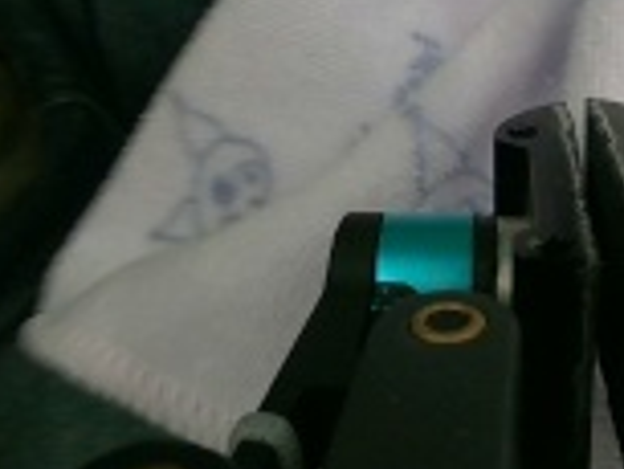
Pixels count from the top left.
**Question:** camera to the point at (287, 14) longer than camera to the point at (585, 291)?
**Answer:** Yep

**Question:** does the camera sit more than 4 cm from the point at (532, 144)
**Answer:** Yep

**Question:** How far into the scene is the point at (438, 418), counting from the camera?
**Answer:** It's roughly 6.2 cm from the lens.

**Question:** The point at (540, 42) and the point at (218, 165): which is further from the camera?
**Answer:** I think the point at (218, 165).

